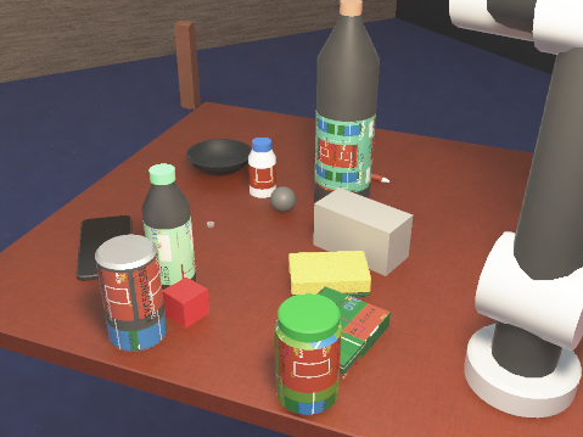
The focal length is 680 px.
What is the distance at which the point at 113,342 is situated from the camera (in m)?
0.777

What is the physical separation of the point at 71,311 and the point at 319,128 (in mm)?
423

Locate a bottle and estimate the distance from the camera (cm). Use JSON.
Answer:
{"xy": [262, 168], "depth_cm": 105.8}

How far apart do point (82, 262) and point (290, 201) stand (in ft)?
1.019

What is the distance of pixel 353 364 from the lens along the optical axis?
750 mm

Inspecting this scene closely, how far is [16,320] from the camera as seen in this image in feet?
2.707

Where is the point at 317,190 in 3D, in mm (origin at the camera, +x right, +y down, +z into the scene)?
(39, -43, 1045)

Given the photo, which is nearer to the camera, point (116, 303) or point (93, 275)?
point (116, 303)

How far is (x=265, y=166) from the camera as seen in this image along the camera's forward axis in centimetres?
105.7

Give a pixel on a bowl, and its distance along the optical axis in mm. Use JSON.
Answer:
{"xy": [219, 156], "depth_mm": 1197}

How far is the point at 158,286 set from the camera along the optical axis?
75.7 centimetres

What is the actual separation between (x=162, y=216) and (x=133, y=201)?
282 mm

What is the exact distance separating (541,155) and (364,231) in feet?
1.077

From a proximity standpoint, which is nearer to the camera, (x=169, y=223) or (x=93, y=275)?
(x=169, y=223)

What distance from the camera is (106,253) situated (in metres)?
0.731

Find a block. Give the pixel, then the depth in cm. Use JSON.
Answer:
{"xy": [185, 302], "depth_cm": 79.5}

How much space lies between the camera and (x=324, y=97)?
95.5 cm

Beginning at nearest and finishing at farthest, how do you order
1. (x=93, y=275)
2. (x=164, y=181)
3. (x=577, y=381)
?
(x=577, y=381) < (x=164, y=181) < (x=93, y=275)

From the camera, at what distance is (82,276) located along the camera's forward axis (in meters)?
0.890

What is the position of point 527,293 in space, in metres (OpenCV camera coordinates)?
(0.224, 0.072, 0.639)
